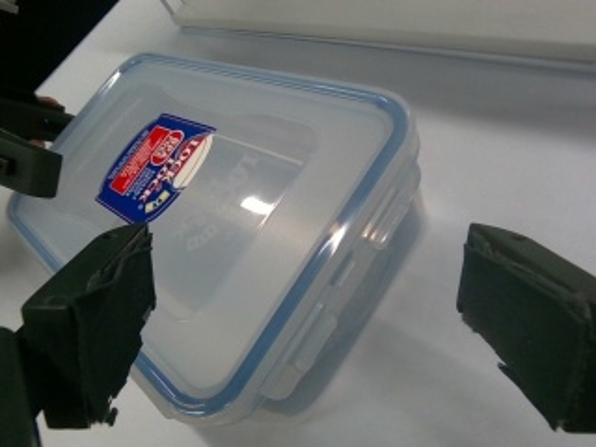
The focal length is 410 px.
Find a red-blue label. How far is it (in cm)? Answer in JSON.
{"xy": [157, 162], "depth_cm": 17.3}
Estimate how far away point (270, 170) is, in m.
0.143
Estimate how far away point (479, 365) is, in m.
0.148
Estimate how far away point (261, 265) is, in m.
0.128
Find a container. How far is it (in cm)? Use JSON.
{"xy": [259, 161], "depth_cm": 14.8}
